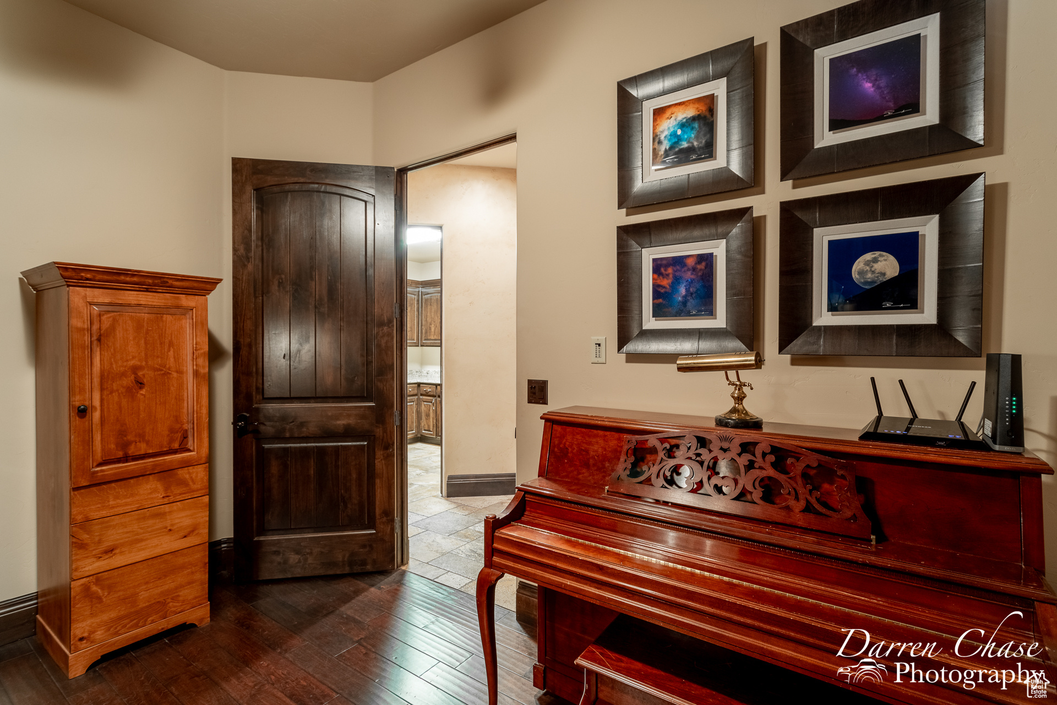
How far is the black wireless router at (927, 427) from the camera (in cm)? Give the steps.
Edges: (859, 437), (990, 447)
Physical size ≈ 35.1 cm
Apparent size = √((990 − 859)² + (447 − 437)²) = 131 px
Focal length ≈ 510 px
Depth = focal length × physical size ÷ apparent size = 510 × 35.1 ÷ 131 = 136.6 cm
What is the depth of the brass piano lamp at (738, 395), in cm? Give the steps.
Edges: (676, 365), (762, 365)
Physical size ≈ 27.9 cm
Apparent size = 762 − 676 = 86 px
Depth = focal length × physical size ÷ apparent size = 510 × 27.9 ÷ 86 = 165.5 cm
